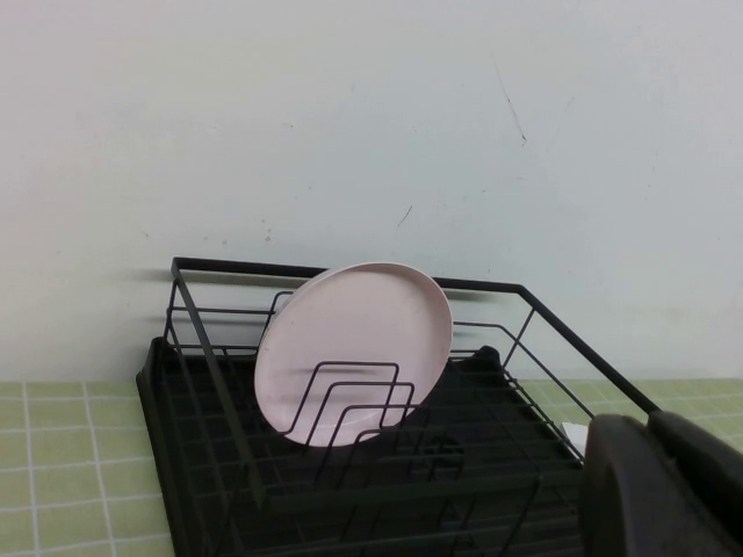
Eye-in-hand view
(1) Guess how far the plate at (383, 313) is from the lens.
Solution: approx. 62.4 centimeters
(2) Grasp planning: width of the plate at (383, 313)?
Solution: approx. 18.7 centimeters
